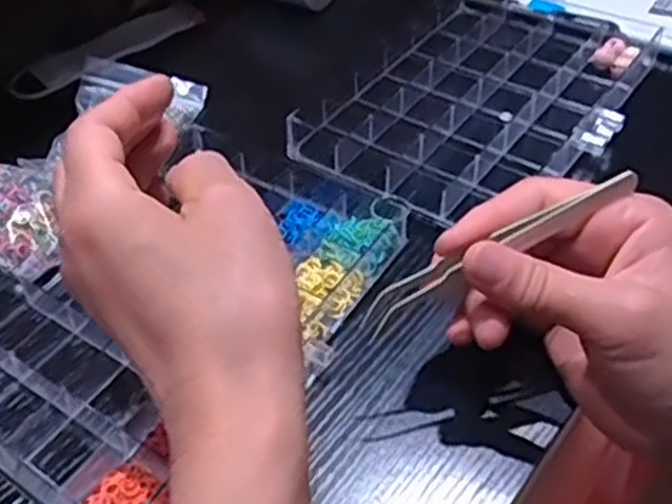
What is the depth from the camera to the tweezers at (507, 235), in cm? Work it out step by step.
Edge pixels: (362, 323), (633, 172)
Physical size parallel to the image plane: about 12.1 cm
Apparent size = sqrt((633 - 362)^2 + (323 - 172)^2) = 310 px
Focal length: about 810 px
Distance = focal length * physical size / apparent size = 810 * 12.1 / 310 = 31.6 cm
